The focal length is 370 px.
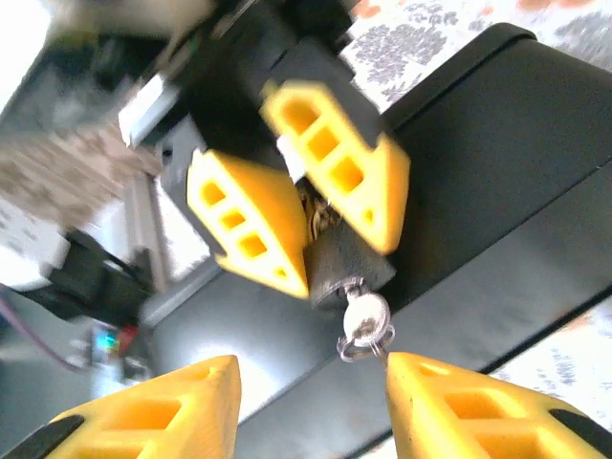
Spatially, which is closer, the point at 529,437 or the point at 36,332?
the point at 529,437

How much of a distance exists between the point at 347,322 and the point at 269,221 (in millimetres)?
44

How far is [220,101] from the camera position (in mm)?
137

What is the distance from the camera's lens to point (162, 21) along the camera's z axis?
103 millimetres

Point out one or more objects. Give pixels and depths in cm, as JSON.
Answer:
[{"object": "black box", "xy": [497, 143], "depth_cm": 14.0}]

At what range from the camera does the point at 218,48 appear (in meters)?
0.12

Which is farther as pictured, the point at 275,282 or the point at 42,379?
the point at 42,379

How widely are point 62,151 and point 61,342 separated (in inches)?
12.80

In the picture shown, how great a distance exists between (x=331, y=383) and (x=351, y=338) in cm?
4.6

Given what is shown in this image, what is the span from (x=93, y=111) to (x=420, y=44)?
0.46 m

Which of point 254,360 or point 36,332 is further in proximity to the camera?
point 36,332

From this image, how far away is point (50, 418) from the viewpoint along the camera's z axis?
0.49m

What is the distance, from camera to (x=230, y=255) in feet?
0.46

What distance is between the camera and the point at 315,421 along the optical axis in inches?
6.99

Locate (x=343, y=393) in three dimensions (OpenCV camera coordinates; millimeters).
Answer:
(16, 74, 168)

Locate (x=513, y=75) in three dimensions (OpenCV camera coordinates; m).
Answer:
(0.083, -0.063, 0.151)

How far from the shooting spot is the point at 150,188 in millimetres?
676

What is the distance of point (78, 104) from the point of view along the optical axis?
0.344ft
